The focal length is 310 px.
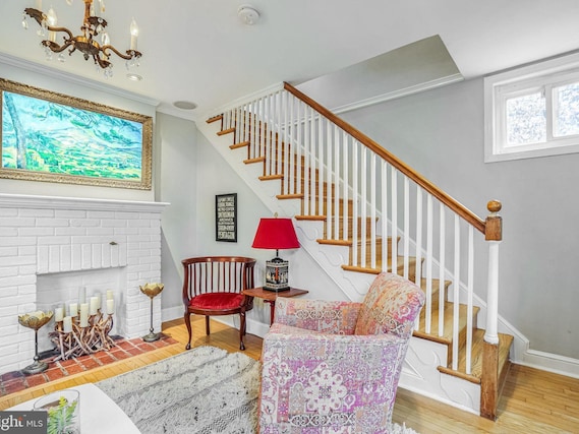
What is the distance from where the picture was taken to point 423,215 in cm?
305

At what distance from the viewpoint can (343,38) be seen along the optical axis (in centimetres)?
230

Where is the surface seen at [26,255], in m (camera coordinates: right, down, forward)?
(-2.18, 0.32, 2.65)

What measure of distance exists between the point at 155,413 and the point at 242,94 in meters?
2.97

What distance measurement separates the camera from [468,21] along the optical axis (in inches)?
79.4

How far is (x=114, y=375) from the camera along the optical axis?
96.8 inches

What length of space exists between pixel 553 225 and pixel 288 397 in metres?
2.48

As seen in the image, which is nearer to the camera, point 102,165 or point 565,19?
point 565,19

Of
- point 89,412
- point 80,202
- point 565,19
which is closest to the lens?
point 89,412

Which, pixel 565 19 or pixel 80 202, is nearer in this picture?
pixel 565 19

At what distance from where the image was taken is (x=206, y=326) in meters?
3.35

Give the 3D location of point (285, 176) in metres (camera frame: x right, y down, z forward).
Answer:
(-0.03, -0.40, 3.03)

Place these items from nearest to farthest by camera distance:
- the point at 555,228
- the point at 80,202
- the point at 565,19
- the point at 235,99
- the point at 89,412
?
the point at 89,412
the point at 565,19
the point at 555,228
the point at 80,202
the point at 235,99

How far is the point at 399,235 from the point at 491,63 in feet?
5.67

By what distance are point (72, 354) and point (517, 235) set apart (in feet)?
13.2

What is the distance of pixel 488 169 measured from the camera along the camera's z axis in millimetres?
2688

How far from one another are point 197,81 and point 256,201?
1329 millimetres

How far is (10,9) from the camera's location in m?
2.07

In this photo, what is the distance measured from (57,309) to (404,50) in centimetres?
411

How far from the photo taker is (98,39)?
2.41 m

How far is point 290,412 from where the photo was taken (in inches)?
55.3

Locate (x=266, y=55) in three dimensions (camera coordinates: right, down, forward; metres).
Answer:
(-0.19, -1.36, 2.58)

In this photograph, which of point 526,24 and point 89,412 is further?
point 526,24
